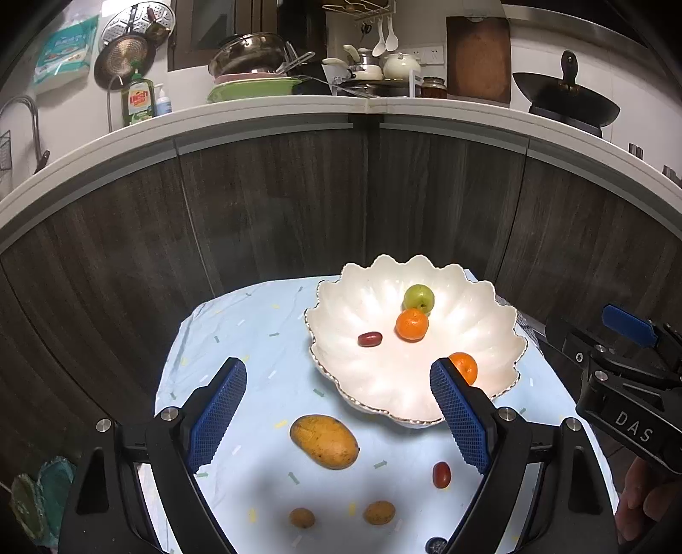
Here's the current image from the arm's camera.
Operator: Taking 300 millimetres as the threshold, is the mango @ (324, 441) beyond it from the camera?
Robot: No
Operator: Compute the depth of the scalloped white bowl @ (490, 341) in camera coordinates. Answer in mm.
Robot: It's roughly 314 millimetres from the lens.
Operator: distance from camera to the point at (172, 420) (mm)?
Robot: Close to 63 millimetres.
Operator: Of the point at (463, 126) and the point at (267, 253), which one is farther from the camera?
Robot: The point at (267, 253) is deeper.
